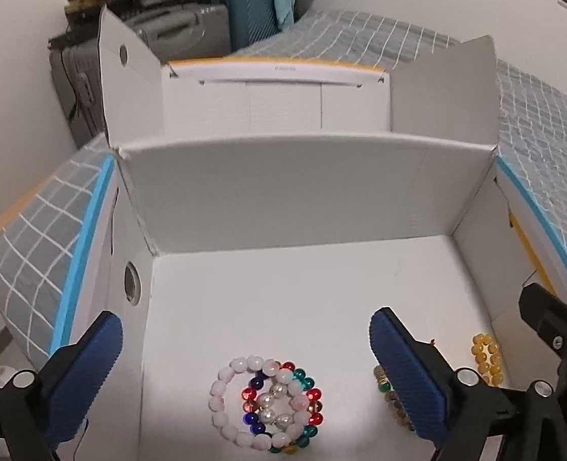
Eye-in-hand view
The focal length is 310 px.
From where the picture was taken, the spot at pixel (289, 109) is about 42.0 cm away.
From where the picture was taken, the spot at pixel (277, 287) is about 27.0 cm away.
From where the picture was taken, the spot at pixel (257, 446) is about 17.9 cm away.
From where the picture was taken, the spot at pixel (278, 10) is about 86.5 cm away.
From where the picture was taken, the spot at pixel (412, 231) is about 31.1 cm away.
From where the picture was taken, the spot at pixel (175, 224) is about 25.2 cm away.
